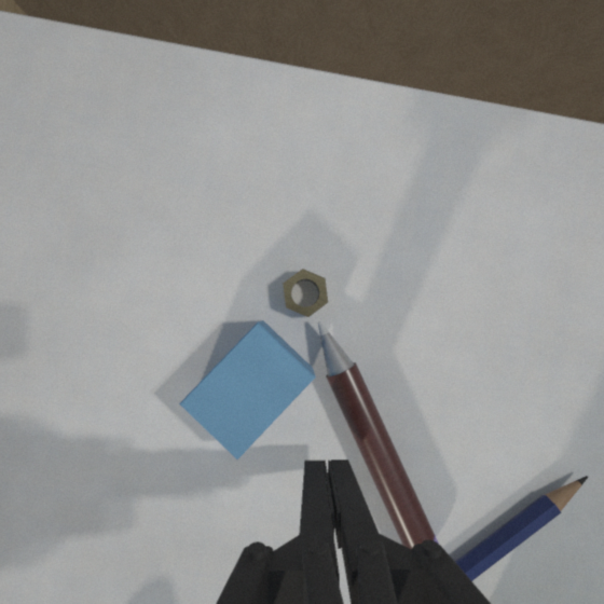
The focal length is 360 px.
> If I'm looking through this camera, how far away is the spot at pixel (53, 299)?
Depth: 6.6 in.
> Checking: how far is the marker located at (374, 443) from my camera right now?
It's about 6.0 in away.
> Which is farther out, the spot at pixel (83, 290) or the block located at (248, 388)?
The spot at pixel (83, 290).
